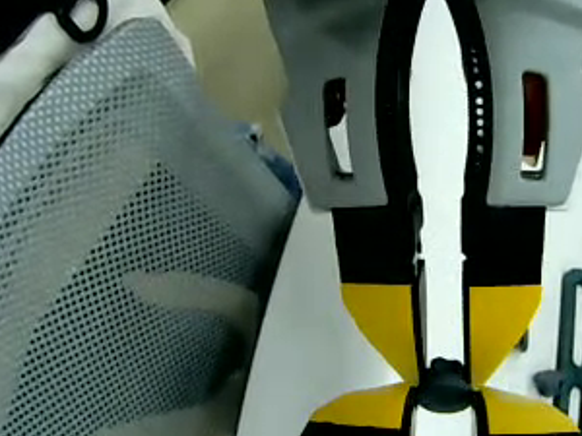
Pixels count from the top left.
1. Who's farther from the camera here, point 113,293 or the small dark rubber stopper seen at 441,376?
point 113,293
2. Who's farther from the camera here, point 115,316 or point 99,103?
point 115,316
3. Who's farther from the camera here, point 260,183 or point 189,101?
point 260,183
4. Tell me the distance between point 193,249 and the small dark rubber stopper seen at 441,376. I need it in inches. Leave out the unit.
6.5
5. Tell me the distance from the viewpoint to point 193,249. I need it in inches. Leave out the unit.
9.5
